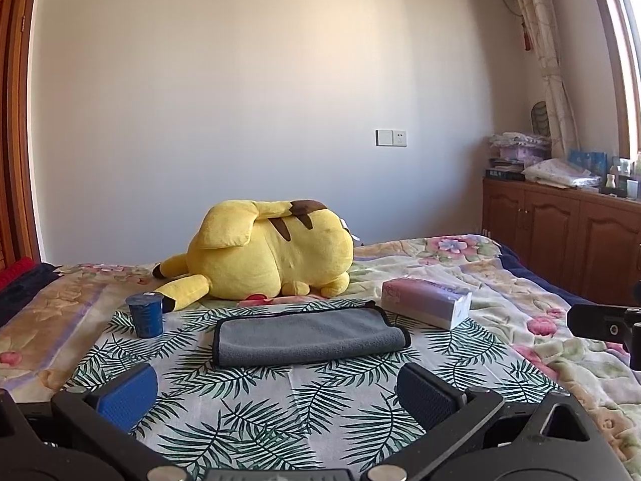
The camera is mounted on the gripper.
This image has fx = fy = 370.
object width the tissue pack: 76 millimeters
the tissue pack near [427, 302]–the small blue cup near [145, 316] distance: 486 millimeters
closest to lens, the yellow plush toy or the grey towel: the grey towel
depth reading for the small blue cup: 598 millimeters
